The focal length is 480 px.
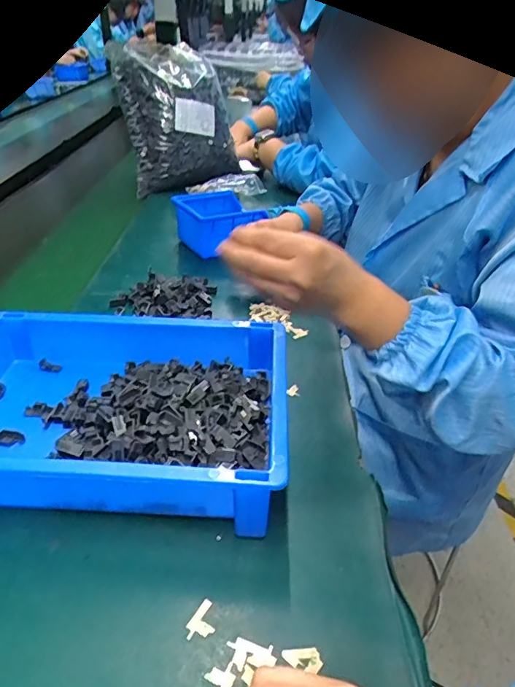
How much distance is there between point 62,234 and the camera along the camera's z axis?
85.4 centimetres

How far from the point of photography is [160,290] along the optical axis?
628mm

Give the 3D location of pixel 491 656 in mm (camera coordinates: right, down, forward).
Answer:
(468, 627, 967)

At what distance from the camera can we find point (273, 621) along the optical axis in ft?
1.075

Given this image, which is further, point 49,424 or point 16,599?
point 49,424

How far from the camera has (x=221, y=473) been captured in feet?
1.105

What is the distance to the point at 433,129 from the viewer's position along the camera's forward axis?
51.8cm

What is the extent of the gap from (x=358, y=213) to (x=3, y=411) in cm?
56.4

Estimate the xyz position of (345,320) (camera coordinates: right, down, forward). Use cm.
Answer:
(7.8, -2.0, 42.8)

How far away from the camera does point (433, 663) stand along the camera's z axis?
95.8cm

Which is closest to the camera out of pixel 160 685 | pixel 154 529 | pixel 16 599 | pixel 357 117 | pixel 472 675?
pixel 160 685

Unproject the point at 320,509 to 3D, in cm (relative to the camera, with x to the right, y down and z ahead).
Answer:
(5.3, 13.8, 40.3)

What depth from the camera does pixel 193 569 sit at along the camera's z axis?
35.2cm

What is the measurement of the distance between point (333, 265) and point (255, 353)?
0.503 feet

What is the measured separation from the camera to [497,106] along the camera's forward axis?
47.2 cm

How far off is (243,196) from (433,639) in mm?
1007

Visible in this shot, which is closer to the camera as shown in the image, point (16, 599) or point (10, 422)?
point (16, 599)

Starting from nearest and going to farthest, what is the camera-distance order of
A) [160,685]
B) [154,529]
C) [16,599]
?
[160,685] → [16,599] → [154,529]

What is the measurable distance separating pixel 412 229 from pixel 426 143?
102 millimetres

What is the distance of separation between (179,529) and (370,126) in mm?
533

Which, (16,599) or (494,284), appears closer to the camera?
(16,599)

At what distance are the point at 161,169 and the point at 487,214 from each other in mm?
735

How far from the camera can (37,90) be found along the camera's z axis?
80.80 inches
